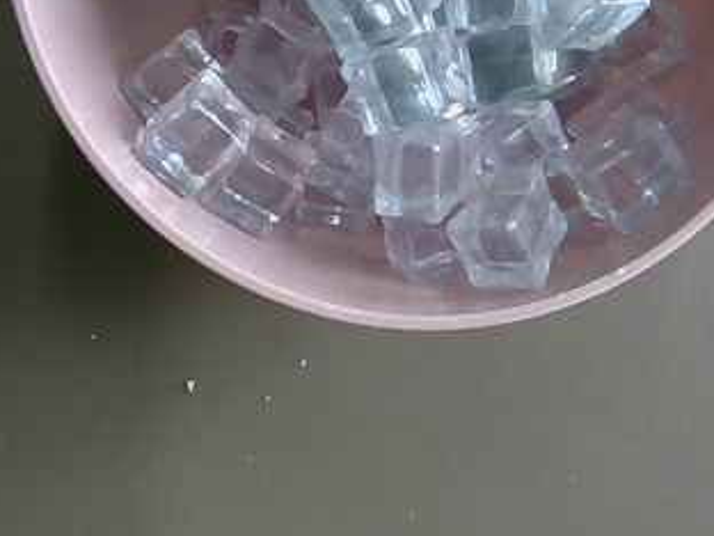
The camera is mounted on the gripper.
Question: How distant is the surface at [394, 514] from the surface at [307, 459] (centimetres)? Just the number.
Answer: 3.4

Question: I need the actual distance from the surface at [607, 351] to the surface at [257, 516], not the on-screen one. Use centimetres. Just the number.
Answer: 12.9

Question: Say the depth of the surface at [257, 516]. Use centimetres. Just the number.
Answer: 35.1

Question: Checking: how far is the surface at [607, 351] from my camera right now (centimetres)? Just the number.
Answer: 35.7

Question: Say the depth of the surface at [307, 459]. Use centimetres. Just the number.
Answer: 35.2

